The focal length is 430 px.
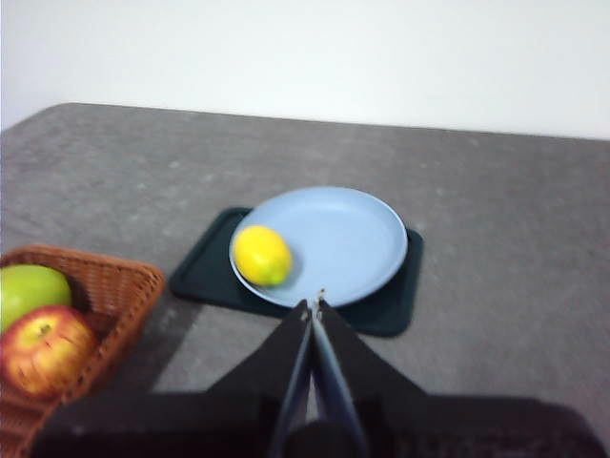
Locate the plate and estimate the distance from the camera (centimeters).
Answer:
(353, 239), 51.1 centimeters

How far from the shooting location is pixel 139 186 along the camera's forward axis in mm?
662

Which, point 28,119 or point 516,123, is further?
point 28,119

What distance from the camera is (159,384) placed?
0.392 meters

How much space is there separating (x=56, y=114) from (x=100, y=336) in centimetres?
67.7

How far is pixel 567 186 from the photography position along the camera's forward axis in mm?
585

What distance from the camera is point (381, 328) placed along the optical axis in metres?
0.415

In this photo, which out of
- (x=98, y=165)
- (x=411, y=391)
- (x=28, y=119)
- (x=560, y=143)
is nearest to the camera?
(x=411, y=391)

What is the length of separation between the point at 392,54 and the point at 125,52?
519 mm

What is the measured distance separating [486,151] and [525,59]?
0.471 ft

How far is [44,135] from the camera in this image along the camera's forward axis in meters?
0.834

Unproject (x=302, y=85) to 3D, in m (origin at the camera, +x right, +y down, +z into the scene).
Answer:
(-0.018, -0.258, 0.778)

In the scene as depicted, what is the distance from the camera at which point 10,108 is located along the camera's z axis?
101.6 centimetres

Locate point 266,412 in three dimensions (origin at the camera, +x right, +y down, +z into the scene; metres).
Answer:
(-0.007, 0.027, 0.064)

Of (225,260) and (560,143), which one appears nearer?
(225,260)

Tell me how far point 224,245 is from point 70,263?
0.544 ft

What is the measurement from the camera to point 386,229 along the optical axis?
50.6 cm

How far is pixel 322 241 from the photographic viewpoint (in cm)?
51.5
